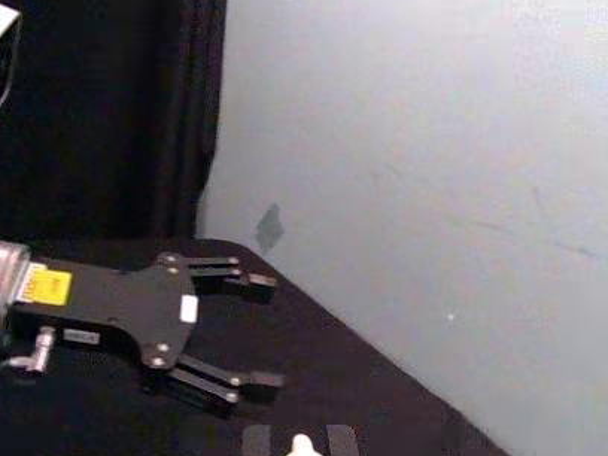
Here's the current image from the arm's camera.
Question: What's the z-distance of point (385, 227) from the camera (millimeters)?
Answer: Point (385, 227) sits 618 mm from the camera.

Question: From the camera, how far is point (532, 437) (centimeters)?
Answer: The camera sees point (532, 437) at a depth of 47.0 cm.

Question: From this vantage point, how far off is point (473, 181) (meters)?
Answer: Point (473, 181) appears at a camera distance of 0.521 m.

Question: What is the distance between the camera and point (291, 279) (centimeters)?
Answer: In this image, the depth of point (291, 279) is roughly 77.0 cm.

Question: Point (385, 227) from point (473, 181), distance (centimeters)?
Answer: From point (385, 227) to point (473, 181) it is 12.3 cm.

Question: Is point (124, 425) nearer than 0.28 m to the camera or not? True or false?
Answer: False.

